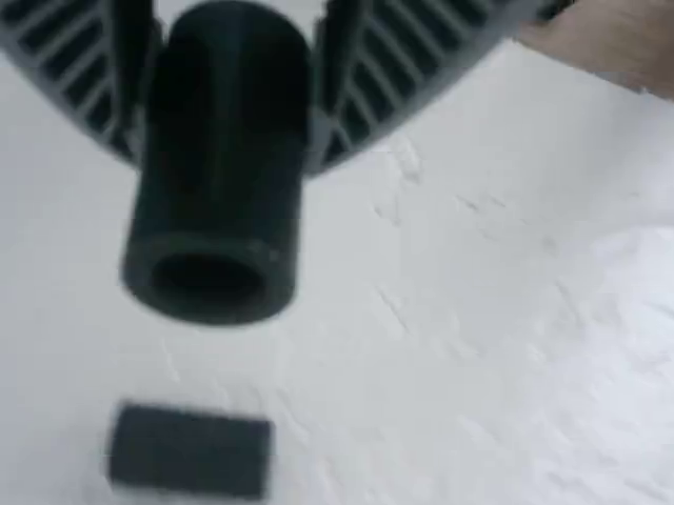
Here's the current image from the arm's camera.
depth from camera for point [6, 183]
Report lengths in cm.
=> 22.9 centimetres.
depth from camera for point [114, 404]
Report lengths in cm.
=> 26.8 centimetres.
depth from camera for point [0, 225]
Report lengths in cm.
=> 23.6 centimetres.
